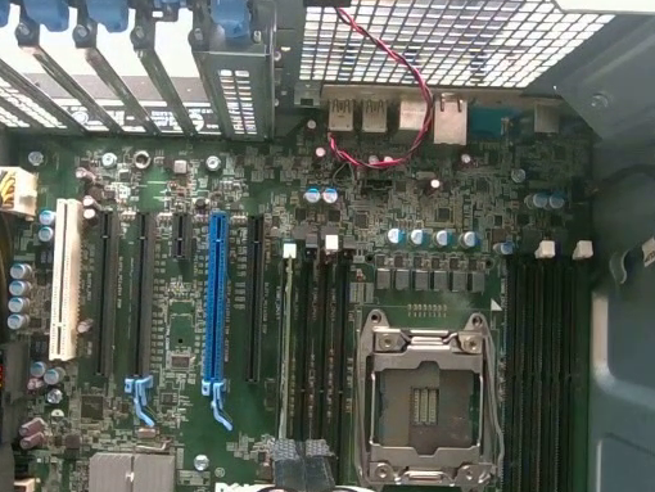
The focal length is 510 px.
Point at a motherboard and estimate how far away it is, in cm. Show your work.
Position in the image: (233, 306)
Opposite edges: (31, 347), (587, 314)
Span in pixels = sqrt((587 - 31)^2 + (347 - 314)^2) = 557 px
Real span ≈ 31.1 cm
Distance = focal length * real span / span in pixels = 510 * 31.1 / 557 = 28.5 cm
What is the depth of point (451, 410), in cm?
27.8
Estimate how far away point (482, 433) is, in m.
0.28
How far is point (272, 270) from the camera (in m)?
0.28
